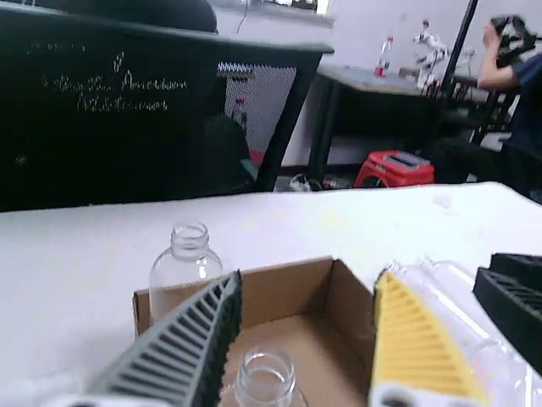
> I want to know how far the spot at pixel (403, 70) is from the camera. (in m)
Approx. 2.542 metres.
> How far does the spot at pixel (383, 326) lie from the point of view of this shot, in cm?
Approx. 9.6 centimetres.
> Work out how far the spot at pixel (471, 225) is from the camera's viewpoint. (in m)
Approx. 0.602 metres.
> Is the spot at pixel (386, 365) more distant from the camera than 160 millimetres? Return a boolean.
False
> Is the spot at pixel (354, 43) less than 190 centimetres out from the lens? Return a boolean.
False
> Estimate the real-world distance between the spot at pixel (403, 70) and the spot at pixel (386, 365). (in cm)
Approx. 276.6 centimetres.
